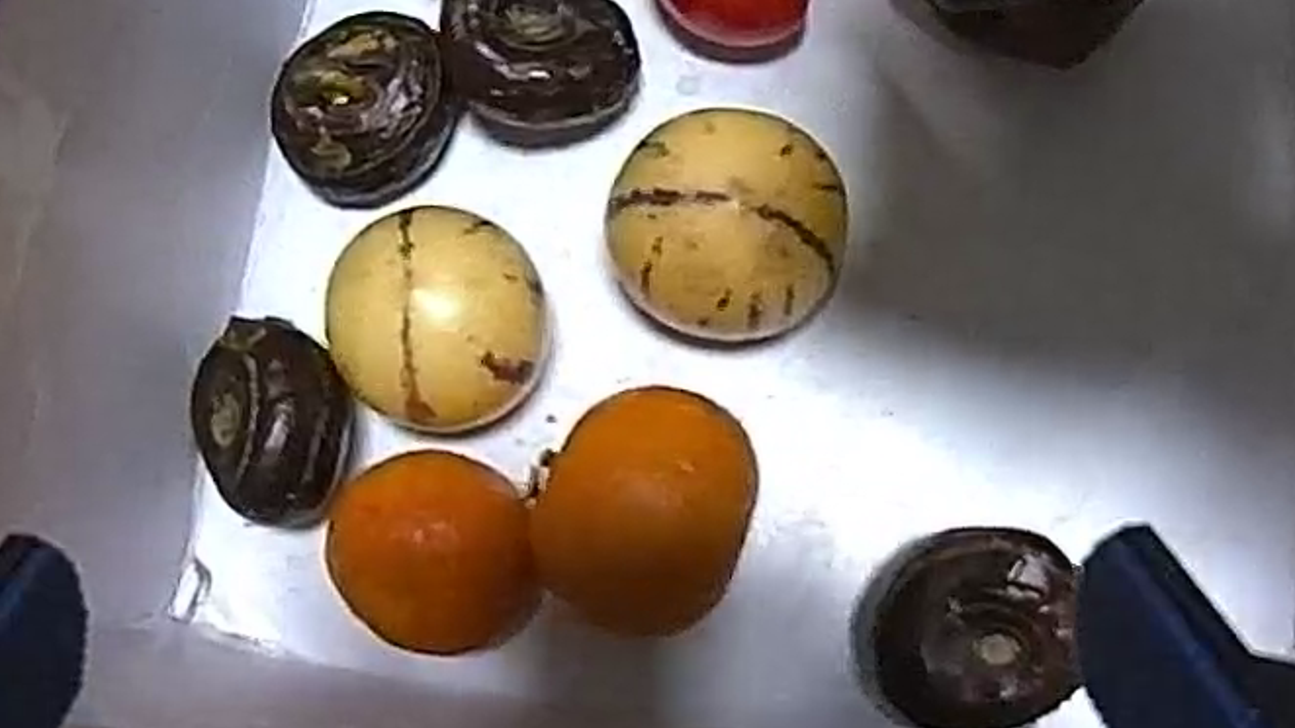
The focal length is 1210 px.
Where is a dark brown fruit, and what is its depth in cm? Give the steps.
Position in the image: (364, 116)
Edge pixels: (280, 152), (445, 69)
Size in pixels = √((445 − 280)² + (152 − 69)²) = 185 px
True size ≈ 4.0 cm
Depth = focal length × true size / size in pixels = 1210 × 4.0 / 185 = 26.2 cm
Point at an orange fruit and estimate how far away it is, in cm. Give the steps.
Position in the image: (646, 496)
Edge pixels: (612, 630), (672, 389)
Size in pixels = √((672 − 612)² + (630 − 389)²) = 248 px
True size ≈ 4.7 cm
Depth = focal length × true size / size in pixels = 1210 × 4.7 / 248 = 22.9 cm
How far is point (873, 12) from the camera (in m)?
0.267
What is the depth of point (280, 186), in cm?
26.6
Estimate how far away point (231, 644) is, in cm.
23.1
